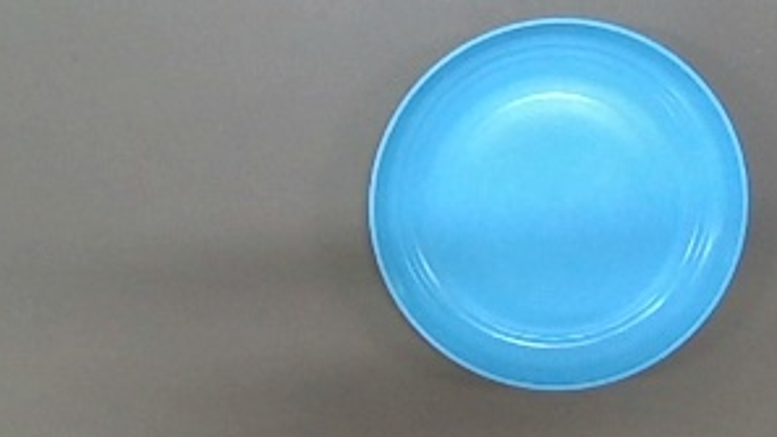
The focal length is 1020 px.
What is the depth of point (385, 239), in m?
0.536
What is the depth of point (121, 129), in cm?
54.8
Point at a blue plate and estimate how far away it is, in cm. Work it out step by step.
Position in the image: (561, 176)
Edges: (370, 204), (746, 204)
Apparent size = 746 - 370 = 376 px
Real size: about 19.7 cm
Distance = focal length * real size / apparent size = 1020 * 19.7 / 376 = 53.4 cm
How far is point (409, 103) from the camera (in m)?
0.519
